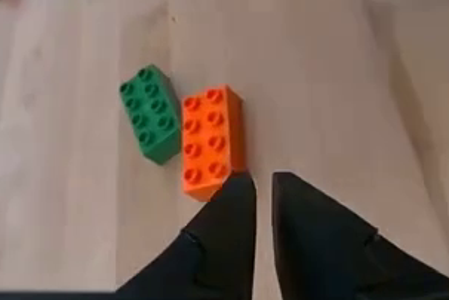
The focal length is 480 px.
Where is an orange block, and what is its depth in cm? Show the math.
Location: (211, 137)
Edge pixels: (183, 145), (245, 143)
Size in pixels = √((245 − 183)² + (145 − 143)²) = 62 px
Actual size ≈ 3.7 cm
Distance = focal length × actual size / size in pixels = 480 × 3.7 / 62 = 28.6 cm
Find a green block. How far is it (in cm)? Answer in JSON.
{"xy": [153, 113], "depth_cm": 31.4}
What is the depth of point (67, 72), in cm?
41.6
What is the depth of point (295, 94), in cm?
28.7
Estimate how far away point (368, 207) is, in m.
0.236
